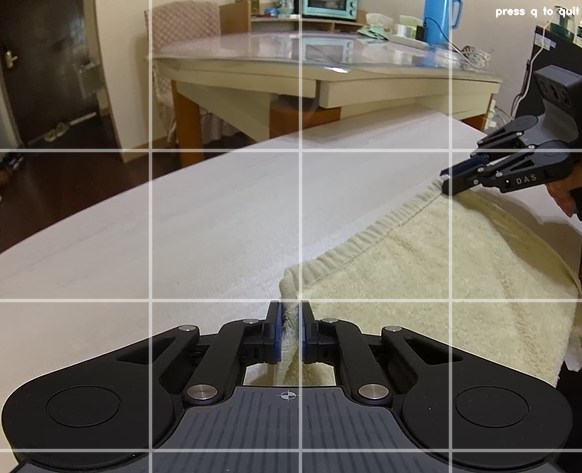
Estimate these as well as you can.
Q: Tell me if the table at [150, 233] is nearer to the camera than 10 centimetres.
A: No.
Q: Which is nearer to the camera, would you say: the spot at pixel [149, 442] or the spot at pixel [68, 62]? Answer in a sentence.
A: For the spot at pixel [149, 442] versus the spot at pixel [68, 62], closer to the camera is the spot at pixel [149, 442].
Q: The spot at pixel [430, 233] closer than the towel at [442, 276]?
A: No.
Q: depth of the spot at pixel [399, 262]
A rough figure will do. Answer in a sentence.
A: The distance from the camera to the spot at pixel [399, 262] comes out to 20 centimetres.
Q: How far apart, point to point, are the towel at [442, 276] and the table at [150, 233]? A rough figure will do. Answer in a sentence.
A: The distance from the towel at [442, 276] to the table at [150, 233] is 23 centimetres.
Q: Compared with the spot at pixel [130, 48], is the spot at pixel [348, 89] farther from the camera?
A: No.
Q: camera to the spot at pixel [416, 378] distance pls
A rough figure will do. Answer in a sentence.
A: Measured from the camera, the spot at pixel [416, 378] is 6 centimetres away.
